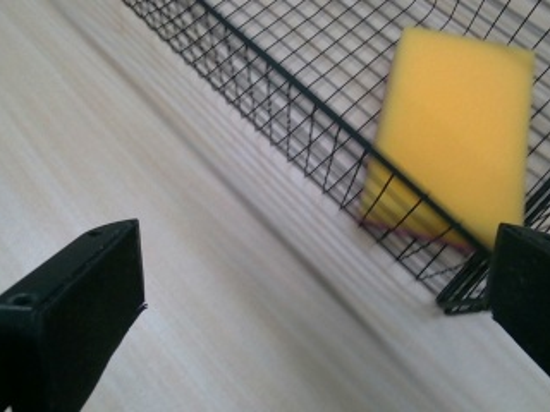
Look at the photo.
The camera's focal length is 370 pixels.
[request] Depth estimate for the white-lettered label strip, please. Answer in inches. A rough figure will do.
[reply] white-lettered label strip not found
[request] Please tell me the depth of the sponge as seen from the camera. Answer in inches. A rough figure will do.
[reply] 7 inches
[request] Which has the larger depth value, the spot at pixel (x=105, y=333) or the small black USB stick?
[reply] no small black USB stick in view
